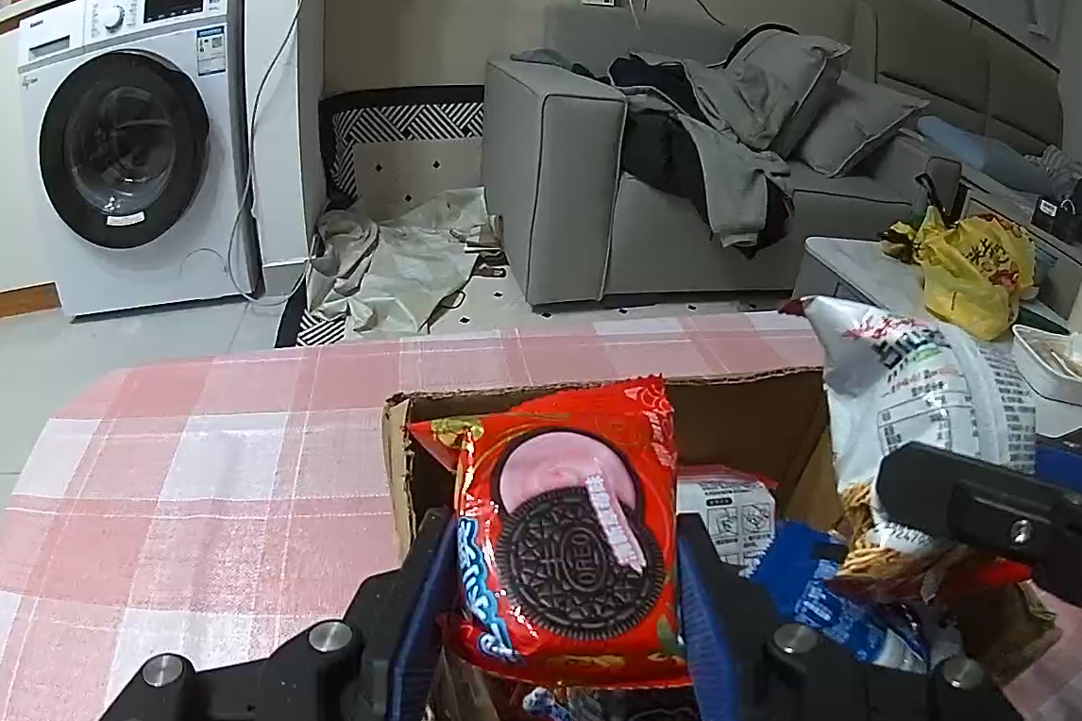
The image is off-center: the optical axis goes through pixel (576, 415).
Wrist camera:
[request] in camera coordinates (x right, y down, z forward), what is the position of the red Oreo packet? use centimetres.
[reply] (0.3, 3.0, 11.1)
